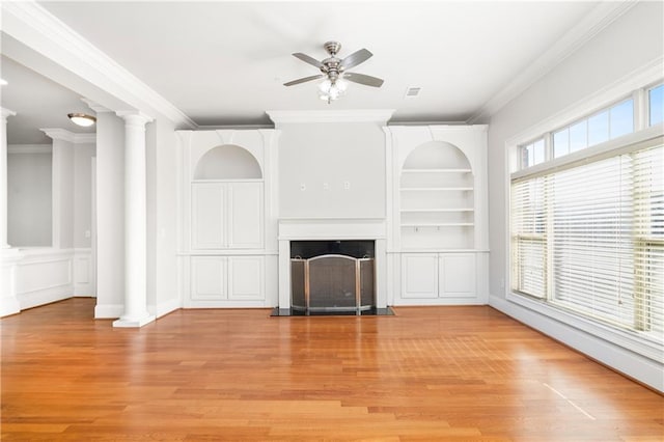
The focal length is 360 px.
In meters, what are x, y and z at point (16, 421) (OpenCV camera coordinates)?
(-1.90, 1.21, 2.16)

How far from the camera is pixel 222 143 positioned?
525 centimetres

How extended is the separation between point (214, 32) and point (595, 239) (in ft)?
12.1

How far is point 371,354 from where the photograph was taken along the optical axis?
3.22 m

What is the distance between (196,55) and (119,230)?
2487 millimetres

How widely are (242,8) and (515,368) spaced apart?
351cm

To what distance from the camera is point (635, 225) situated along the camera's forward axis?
8.68 feet

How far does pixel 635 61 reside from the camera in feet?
8.38

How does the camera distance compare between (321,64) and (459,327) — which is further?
(459,327)

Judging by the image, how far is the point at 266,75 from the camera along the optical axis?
385cm

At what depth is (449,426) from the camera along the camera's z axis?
2049 millimetres

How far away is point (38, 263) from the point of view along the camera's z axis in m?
5.52

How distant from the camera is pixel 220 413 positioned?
7.28 feet

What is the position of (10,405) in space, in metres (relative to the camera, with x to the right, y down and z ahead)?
(-2.12, 1.21, 2.36)

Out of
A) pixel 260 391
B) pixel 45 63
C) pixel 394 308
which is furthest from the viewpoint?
pixel 394 308

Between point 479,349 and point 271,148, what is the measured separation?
3.69 meters

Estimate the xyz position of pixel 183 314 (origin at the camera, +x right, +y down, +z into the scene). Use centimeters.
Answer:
(-200, 126, 481)

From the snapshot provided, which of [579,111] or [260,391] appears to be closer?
[260,391]

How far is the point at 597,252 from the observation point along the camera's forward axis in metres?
3.05

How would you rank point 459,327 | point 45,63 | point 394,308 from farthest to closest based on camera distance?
1. point 394,308
2. point 459,327
3. point 45,63

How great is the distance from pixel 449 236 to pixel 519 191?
1.36 metres

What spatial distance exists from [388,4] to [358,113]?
2.43 meters
